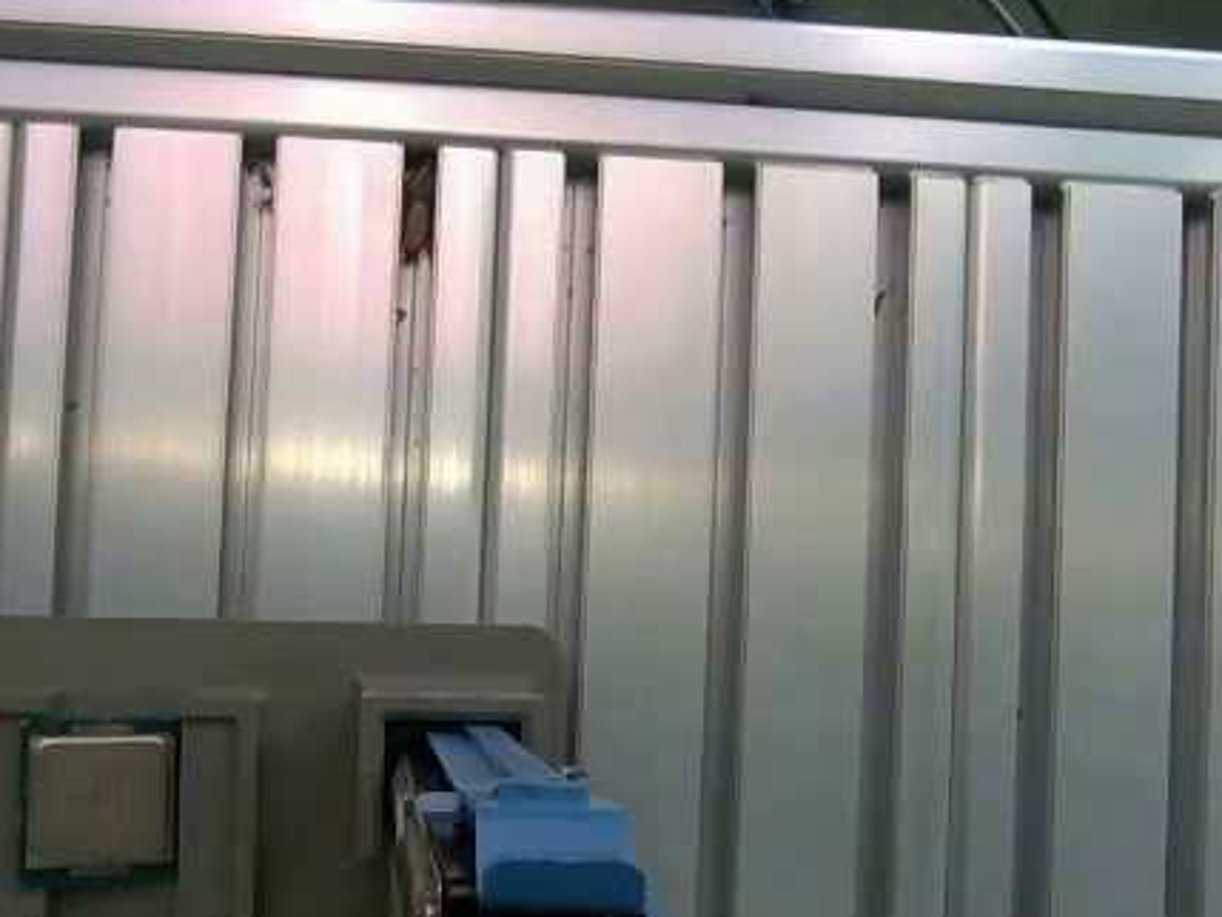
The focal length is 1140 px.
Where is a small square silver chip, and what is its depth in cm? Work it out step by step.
Pixel: (95, 787)
Edges: (27, 801), (172, 801)
Size in pixels = 172 - 27 = 145 px
Physical size ≈ 3.2 cm
Depth = focal length × physical size / size in pixels = 1140 × 3.2 / 145 = 25.2 cm
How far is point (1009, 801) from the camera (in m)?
0.281
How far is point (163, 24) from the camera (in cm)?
27.8
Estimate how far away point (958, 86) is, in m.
0.285
